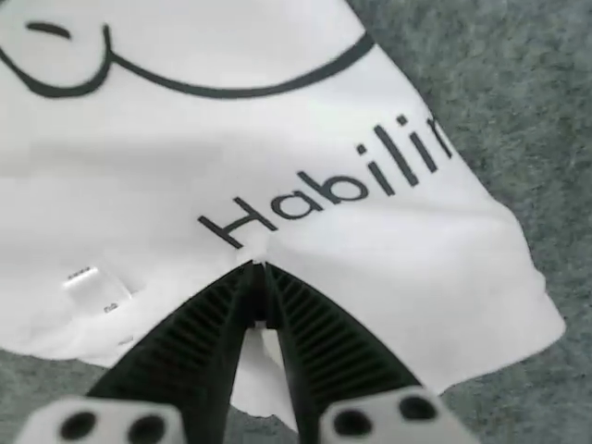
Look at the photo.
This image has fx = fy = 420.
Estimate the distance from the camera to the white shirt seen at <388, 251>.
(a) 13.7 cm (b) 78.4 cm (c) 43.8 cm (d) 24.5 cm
(a)
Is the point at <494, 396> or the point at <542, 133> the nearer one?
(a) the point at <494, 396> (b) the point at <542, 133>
(b)
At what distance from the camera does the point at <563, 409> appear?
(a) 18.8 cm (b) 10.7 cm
(a)
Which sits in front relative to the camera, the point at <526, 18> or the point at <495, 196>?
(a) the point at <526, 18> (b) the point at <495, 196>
(a)
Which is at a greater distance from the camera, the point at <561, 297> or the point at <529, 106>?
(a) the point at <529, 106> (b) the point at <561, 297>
(b)
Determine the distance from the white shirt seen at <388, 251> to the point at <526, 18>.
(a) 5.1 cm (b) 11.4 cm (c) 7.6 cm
(c)
